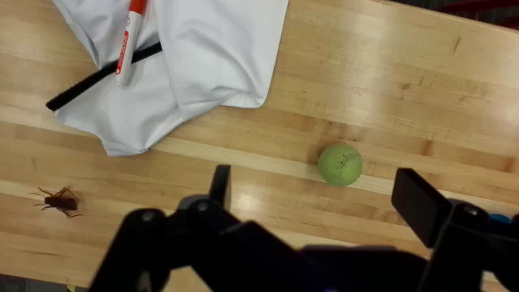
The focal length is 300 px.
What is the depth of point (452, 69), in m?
0.45
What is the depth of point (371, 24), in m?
0.43
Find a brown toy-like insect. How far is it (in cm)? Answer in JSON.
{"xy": [61, 202], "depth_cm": 48.8}
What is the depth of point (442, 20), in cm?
42.5
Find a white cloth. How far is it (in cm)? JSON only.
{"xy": [219, 48], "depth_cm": 40.4}
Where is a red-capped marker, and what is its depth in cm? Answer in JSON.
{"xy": [127, 46], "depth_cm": 40.1}
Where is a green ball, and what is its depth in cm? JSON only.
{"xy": [340, 164], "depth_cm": 43.4}
